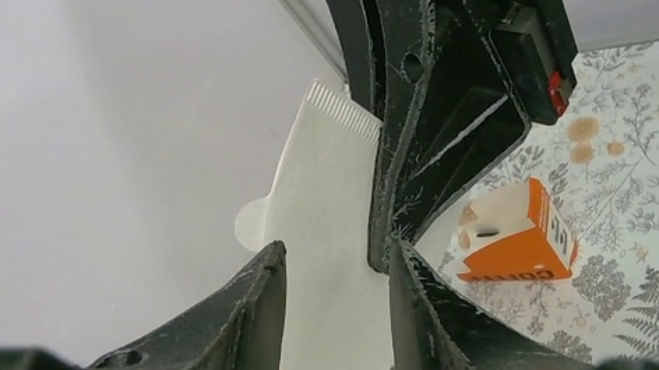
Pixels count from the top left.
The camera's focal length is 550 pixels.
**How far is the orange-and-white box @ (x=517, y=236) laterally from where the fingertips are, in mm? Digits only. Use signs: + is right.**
+175

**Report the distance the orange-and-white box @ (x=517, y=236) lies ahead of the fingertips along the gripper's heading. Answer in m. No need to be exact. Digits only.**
0.23

